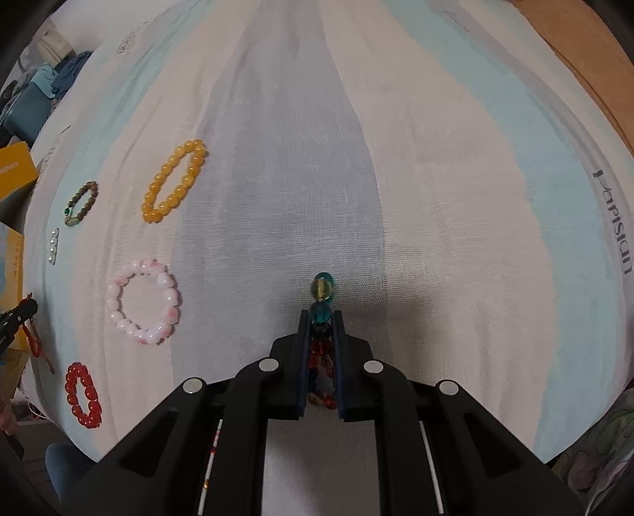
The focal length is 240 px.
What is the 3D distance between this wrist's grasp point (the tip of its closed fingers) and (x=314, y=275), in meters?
0.03

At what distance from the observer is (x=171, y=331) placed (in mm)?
138

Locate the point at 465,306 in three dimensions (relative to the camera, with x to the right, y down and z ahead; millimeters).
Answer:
(92, 31, 137)

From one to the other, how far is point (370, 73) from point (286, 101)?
0.10 m

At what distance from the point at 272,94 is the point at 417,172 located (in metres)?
0.16

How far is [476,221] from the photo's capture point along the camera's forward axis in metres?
0.15

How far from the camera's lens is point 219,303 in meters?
0.14

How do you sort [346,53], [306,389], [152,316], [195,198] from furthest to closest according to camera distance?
[346,53]
[195,198]
[152,316]
[306,389]

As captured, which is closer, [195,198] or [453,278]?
[453,278]

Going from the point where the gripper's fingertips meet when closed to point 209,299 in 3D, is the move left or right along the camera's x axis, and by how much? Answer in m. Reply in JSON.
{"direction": "left", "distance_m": 0.075}

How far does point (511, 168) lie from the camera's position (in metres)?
0.16

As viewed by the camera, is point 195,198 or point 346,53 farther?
point 346,53

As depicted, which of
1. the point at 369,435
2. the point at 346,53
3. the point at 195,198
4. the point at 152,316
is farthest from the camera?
the point at 346,53

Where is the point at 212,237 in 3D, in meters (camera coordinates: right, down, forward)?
(-0.076, -0.014, 0.154)

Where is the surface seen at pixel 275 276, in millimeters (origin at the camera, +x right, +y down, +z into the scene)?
(-29, 11, 146)

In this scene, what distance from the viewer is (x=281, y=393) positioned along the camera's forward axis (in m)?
0.07

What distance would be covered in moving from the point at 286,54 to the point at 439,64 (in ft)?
0.65

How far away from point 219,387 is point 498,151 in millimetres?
265

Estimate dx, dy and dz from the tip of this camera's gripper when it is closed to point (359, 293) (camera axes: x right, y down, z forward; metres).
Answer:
(0.020, -0.016, 0.013)

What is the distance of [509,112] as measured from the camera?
18.8cm

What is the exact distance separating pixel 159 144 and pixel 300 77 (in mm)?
161

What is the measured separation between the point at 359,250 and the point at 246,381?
0.341ft

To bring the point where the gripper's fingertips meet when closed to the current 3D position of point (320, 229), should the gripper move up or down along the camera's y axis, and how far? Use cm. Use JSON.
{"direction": "up", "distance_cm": 5.5}

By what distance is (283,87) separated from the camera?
199 mm

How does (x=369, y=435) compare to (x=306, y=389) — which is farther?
(x=369, y=435)

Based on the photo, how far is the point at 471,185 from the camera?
0.16m

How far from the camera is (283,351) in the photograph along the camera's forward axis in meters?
0.09
